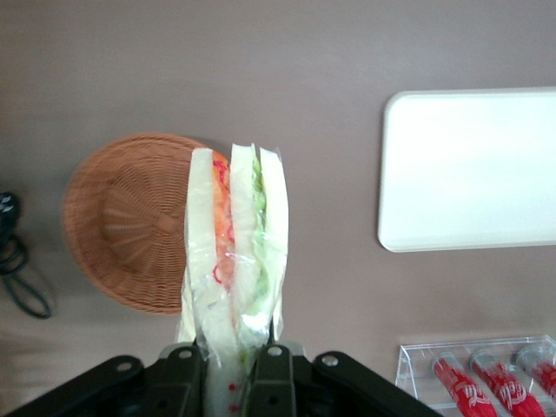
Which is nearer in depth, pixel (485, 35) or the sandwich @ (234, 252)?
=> the sandwich @ (234, 252)
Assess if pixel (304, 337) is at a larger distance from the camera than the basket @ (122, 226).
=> yes
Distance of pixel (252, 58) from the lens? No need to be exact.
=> 0.50 meters
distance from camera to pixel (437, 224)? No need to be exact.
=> 0.59 meters
